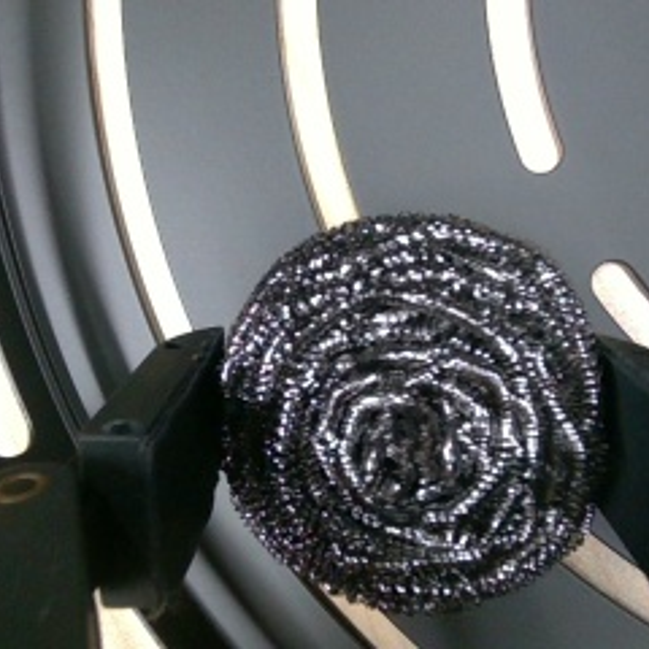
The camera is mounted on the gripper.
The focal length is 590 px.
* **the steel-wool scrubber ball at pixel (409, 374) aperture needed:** 4.4 cm
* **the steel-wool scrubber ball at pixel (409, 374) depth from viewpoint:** 6.6 cm
